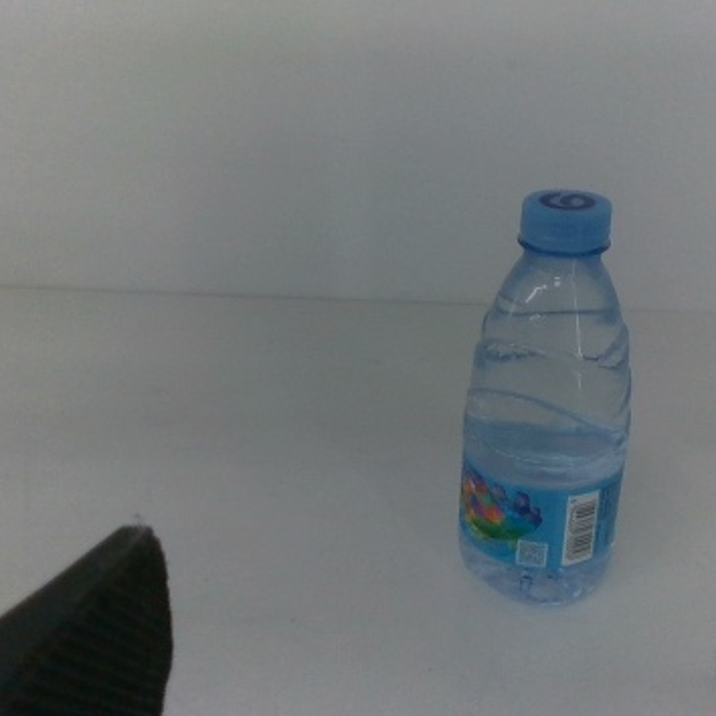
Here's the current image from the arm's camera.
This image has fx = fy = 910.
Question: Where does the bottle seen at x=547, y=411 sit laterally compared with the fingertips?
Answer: Looks like 4.8 centimetres to the right.

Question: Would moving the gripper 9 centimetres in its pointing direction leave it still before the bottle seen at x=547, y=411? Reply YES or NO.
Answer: YES.

